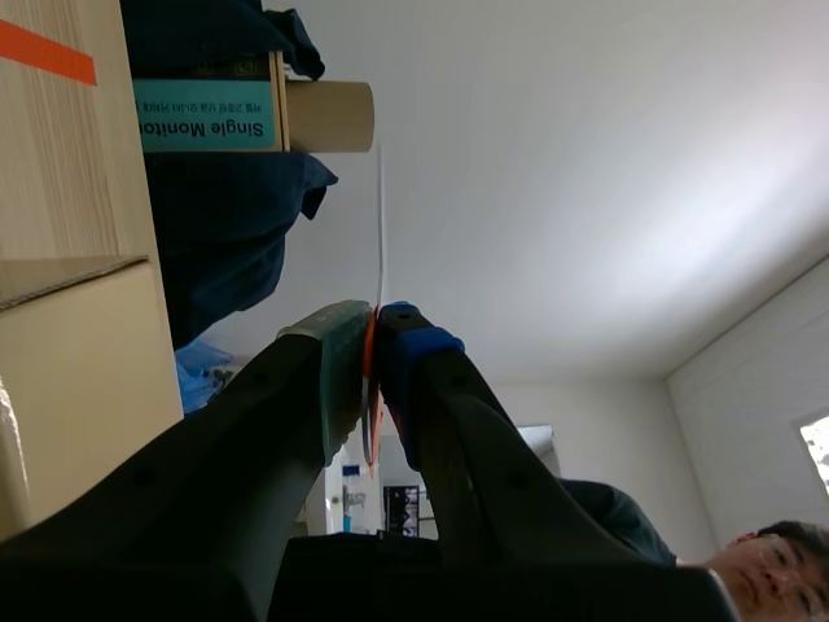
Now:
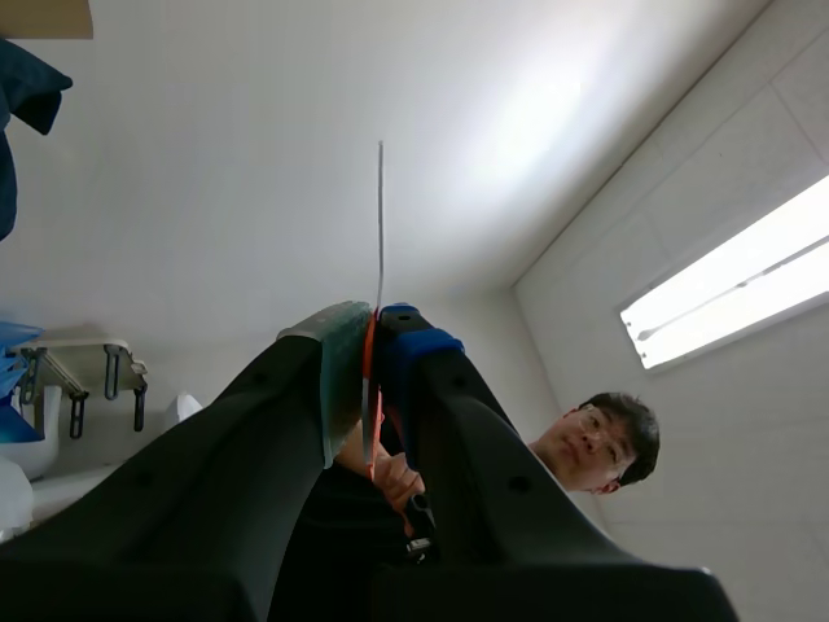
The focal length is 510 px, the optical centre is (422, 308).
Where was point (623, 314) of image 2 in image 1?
[804, 430]
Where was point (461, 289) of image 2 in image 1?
[610, 373]
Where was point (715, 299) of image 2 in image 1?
out of view
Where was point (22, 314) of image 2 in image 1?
[220, 341]
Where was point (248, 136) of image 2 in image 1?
[435, 213]
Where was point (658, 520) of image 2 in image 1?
out of view
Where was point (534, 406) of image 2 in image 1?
[678, 513]
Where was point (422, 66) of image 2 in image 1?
[610, 162]
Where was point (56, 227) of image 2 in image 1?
hidden
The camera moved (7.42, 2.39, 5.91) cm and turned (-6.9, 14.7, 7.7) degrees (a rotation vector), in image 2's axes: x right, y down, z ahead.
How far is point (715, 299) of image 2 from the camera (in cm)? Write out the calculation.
In image 1: out of view, so can't triangulate
Depth by eye: about 162.2 cm
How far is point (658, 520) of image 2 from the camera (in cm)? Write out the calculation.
In image 1: out of view, so can't triangulate
Depth by eye: about 219.8 cm
